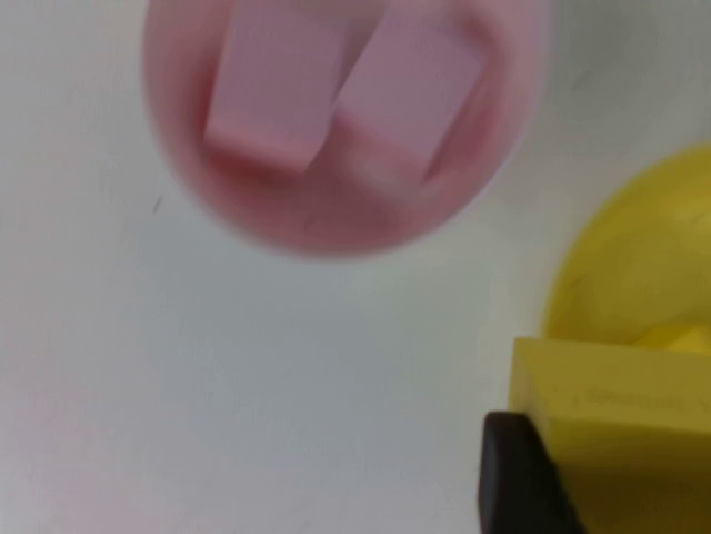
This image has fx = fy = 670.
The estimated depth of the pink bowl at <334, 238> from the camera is 25.0 centimetres.
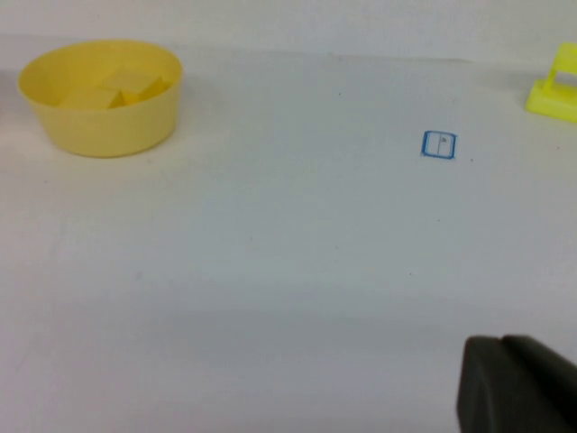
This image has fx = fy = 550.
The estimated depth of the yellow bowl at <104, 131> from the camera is 41.3 centimetres.
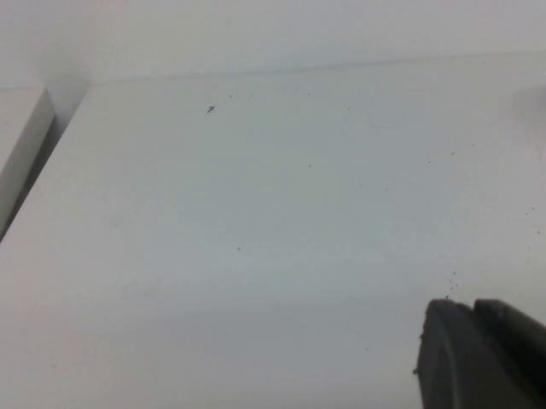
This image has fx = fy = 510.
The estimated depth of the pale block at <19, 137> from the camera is 48.3 centimetres.
